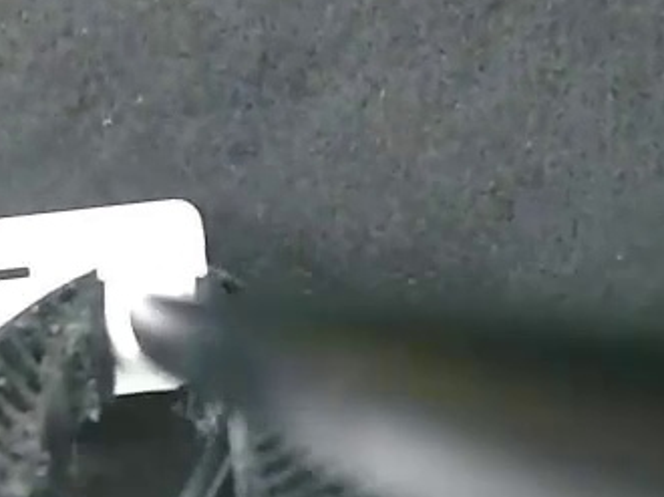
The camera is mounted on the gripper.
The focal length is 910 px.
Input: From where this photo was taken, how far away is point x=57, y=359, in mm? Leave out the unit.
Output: 107
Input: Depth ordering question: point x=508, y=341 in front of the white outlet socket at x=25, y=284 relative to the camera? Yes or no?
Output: no
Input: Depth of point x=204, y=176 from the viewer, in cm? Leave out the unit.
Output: 16.0
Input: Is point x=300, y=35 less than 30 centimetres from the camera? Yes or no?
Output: yes
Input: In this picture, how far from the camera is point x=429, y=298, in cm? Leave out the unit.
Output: 16.5
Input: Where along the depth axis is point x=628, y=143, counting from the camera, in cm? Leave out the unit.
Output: 16.9
